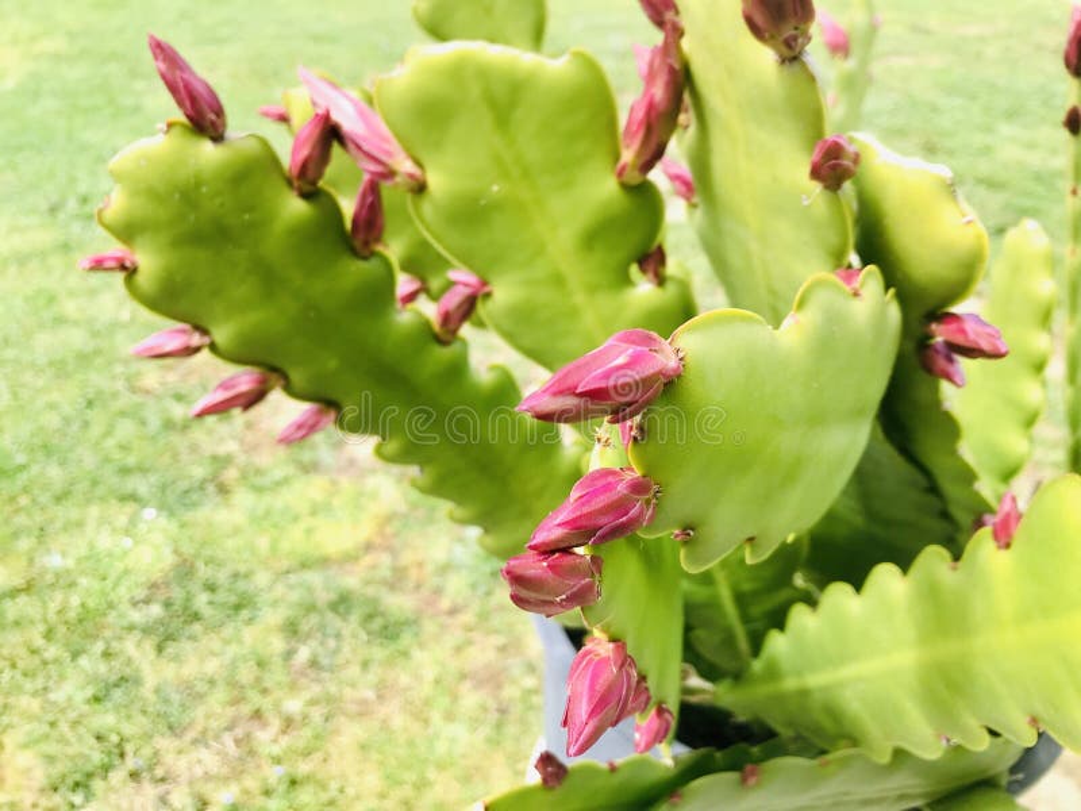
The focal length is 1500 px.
[INFO] depth at the magenta flower bud seen at (608, 380) (mm): 263
[INFO] estimated depth of the spot at (597, 123) (mm): 355
[INFO] depth of the flat green leaf segment seen at (327, 322) (mm): 353
[INFO] estimated depth of the spot at (470, 418) (mm): 385
